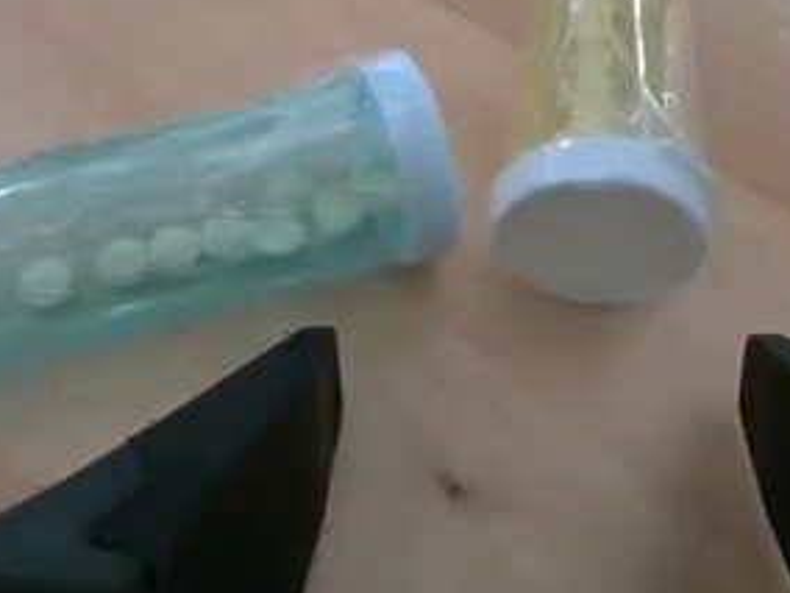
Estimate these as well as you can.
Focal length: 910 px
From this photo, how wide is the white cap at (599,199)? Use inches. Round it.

Roughly 1 in.

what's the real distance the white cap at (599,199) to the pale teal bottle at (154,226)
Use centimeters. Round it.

Roughly 5 cm.

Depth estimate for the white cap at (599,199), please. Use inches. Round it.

Roughly 4 in.

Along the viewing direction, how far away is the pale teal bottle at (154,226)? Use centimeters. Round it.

Roughly 9 cm.

